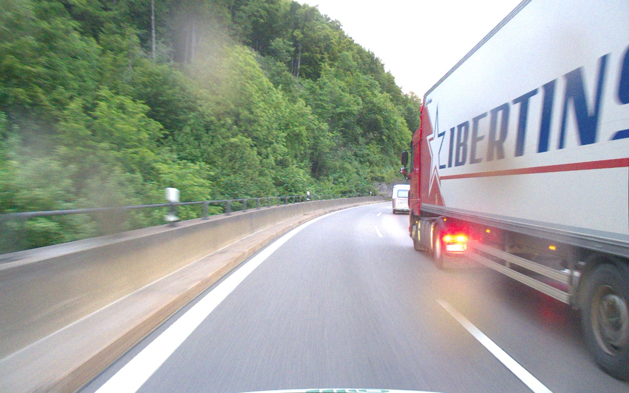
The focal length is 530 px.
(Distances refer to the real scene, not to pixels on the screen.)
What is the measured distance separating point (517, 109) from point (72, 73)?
46778 millimetres

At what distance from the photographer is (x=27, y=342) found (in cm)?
447

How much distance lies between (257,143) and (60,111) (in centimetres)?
2432

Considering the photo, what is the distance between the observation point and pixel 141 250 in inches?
290

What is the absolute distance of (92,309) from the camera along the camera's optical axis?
5.70 metres

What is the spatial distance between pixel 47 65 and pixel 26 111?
831cm

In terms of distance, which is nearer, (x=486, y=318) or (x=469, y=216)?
(x=486, y=318)

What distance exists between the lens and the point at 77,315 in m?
5.43

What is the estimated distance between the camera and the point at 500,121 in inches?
298

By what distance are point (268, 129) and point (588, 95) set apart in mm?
65983

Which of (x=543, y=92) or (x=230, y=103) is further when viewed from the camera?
(x=230, y=103)

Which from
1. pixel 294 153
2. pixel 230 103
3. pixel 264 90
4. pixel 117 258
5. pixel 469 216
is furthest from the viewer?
pixel 294 153

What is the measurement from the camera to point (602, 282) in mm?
4929

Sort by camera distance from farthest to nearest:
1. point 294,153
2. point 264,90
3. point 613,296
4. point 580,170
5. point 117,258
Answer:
point 294,153 > point 264,90 > point 117,258 > point 580,170 > point 613,296

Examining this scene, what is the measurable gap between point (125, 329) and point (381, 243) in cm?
1231

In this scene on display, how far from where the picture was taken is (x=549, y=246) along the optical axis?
7.37 m

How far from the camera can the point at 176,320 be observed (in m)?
6.23

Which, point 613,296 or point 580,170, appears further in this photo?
point 580,170

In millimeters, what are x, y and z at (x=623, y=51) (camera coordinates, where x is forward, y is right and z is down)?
(4516, 2598, -1151)

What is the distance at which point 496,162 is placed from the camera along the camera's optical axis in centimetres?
777

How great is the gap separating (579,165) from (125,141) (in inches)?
1469

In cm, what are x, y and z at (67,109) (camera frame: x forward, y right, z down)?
(4347, -2071, -656)

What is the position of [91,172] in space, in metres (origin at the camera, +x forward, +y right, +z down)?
(40.92, -17.62, -1.53)
